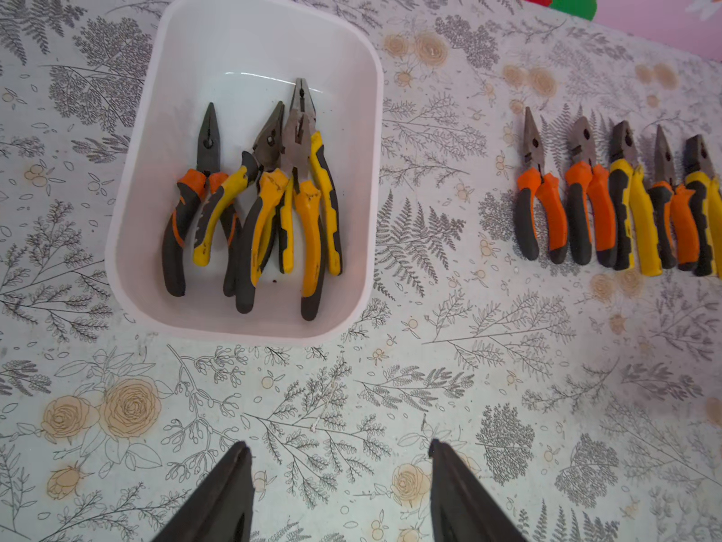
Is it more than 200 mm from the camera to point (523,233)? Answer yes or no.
Yes
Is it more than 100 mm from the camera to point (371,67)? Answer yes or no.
Yes
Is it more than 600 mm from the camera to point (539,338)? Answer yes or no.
No
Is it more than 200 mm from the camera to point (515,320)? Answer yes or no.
Yes
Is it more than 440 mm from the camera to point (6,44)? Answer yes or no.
No
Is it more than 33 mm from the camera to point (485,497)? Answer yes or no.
Yes
